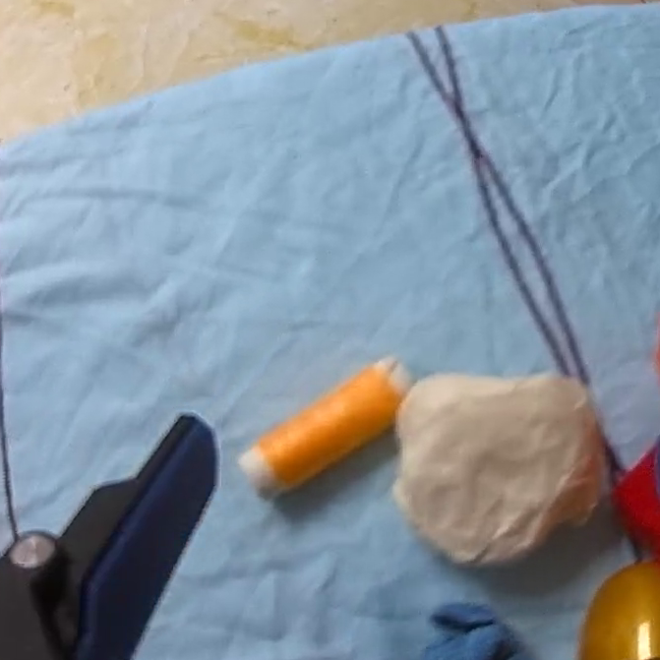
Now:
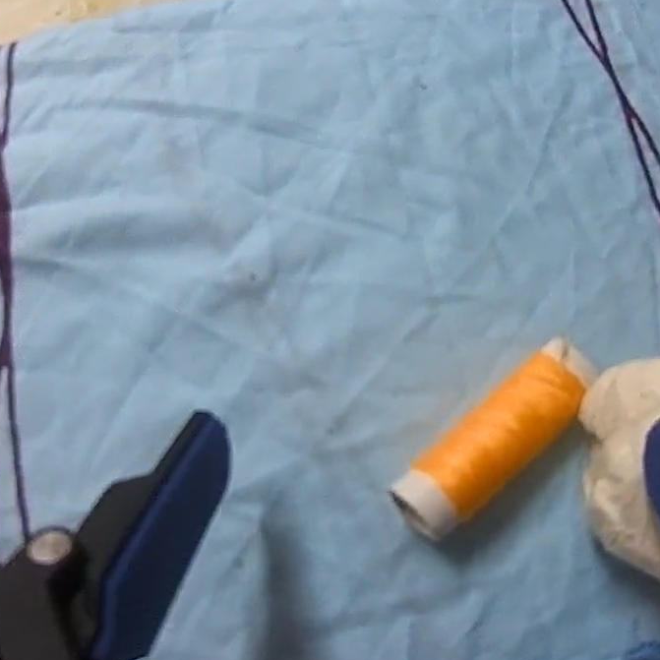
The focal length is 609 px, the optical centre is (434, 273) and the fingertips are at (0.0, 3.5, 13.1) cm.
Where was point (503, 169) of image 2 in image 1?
[356, 217]
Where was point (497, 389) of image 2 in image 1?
[330, 393]
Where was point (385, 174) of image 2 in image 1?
[262, 231]
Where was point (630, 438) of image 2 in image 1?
[414, 443]
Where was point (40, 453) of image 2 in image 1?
[20, 454]
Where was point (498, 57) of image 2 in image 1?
[358, 122]
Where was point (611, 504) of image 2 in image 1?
[403, 495]
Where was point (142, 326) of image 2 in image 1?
[89, 357]
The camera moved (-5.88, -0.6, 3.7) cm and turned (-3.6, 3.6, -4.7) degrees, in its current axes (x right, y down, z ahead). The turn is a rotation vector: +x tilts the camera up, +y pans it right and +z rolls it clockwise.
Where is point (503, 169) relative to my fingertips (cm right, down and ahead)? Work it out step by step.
Same point in image 1: (356, 217)
Lens distortion: small
Corrected for the turn = (356, 217) rotated by (3.6, -3.6, 4.7) degrees = (323, 169)
Shift in x = 323 − 503 = -180 px
Pixels from centre = 323 − 434 = -111 px
Depth = (focal length × move right − pixels from centre × move ahead) / shift = (609 × (-5.88) − (-111) × 3.7) / (-180) = (-3580.92 − (-410.7)) / (-180) = -3170.22 / (-180) = 17.6 cm
Right of the camera = (x − centre x) × depth / focal length = (503 − 434) × 17.6 / 609 = 2.0 cm
Down from the camera = (y − centre y) × depth / focal length = (169 − 273) × 17.6 / 609 = -3.0 cm
Offset = (right, down, depth) − fingertips = (2.0, -3.0, 17.6) − (0.0, 3.5, 13.1) = (2.0, -6.5, 4.5) cm
Would the fingertips close on that exact spot? no
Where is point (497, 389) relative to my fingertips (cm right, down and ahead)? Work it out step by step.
Same point in image 1: (330, 393)
Lens distortion: small
Corrected for the turn = (330, 393) rotated by (3.6, -3.6, 4.7) degrees = (283, 345)
Shift in x = 283 − 497 = -214 px
Pixels from centre = 283 − 434 = -151 px
Depth = (focal length × move right − pixels from centre × move ahead) / shift = (609 × (-5.88) − (-151) × 3.7) / (-214) = (-3580.92 − (-558.7)) / (-214) = -3022.22 / (-214) = 14.1 cm
Right of the camera = (x − centre x) × depth / focal length = (497 − 434) × 14.1 / 609 = 1.5 cm
Down from the camera = (y − centre y) × depth / focal length = (389 − 273) × 14.1 / 609 = 2.7 cm
Offset = (right, down, depth) − fingertips = (1.5, 2.7, 14.1) − (0.0, 3.5, 13.1) = (1.5, -0.8, 1.0) cm
Would the fingertips close on that exact spot? maybe
